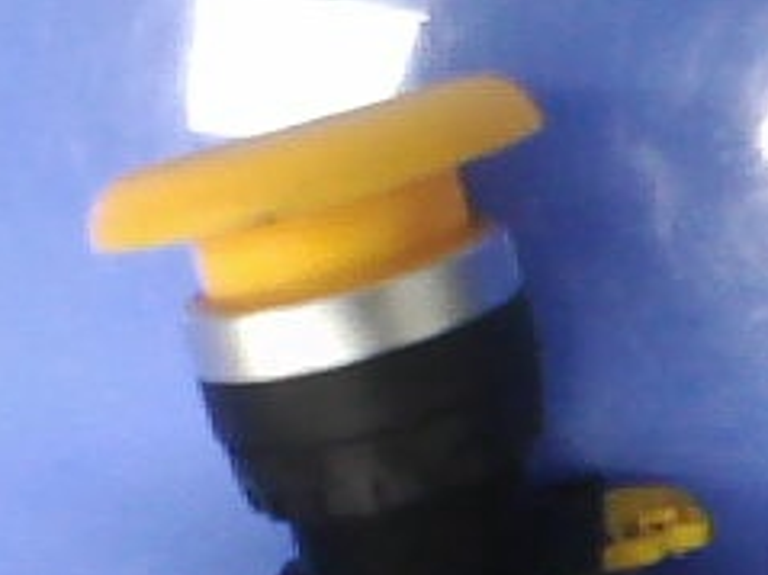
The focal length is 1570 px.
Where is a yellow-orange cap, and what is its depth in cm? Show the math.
Pixel: (339, 203)
Endpoints: (301, 126), (347, 287)
Size in pixels = sqrt((347 - 301)^2 + (287 - 126)^2) = 167 px
Physical size ≈ 1.3 cm
Depth = focal length * physical size / size in pixels = 1570 * 1.3 / 167 = 12.2 cm
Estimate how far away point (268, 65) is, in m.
0.155
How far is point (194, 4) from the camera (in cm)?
15.5
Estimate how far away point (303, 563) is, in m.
0.140
